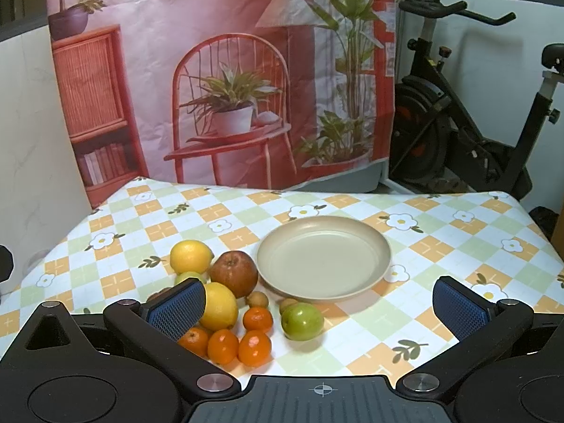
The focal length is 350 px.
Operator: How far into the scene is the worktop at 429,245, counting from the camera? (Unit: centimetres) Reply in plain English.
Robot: The worktop at 429,245 is at a depth of 54.7 cm.
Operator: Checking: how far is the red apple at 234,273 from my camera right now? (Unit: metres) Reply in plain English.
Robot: The red apple at 234,273 lies at roughly 0.434 m from the camera.
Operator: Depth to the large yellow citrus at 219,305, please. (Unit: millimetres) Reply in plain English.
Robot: The distance from the camera to the large yellow citrus at 219,305 is 387 mm.
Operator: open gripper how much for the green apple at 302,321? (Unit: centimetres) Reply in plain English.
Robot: A gripper closing on the green apple at 302,321 needs an opening of about 4.9 cm.
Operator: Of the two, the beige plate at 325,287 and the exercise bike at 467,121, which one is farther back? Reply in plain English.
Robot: Given the beige plate at 325,287 and the exercise bike at 467,121, the farther one from the lens is the exercise bike.
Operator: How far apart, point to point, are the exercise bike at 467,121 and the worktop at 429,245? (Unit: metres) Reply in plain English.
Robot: Between the exercise bike at 467,121 and the worktop at 429,245, the distance is 0.916 m.
